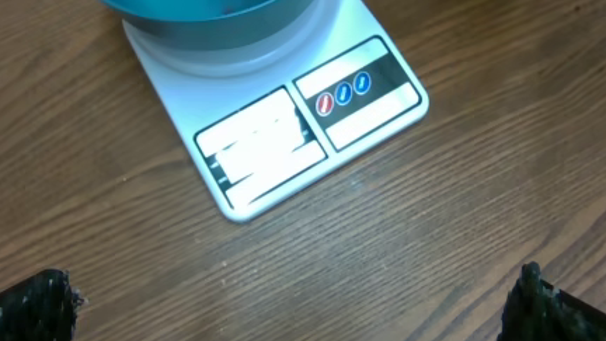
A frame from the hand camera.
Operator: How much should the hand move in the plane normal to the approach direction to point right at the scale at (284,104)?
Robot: 0.8 cm to the left, then 3.9 cm down
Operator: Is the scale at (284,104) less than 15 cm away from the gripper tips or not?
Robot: Nope
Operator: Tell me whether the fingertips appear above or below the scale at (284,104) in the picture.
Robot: Below
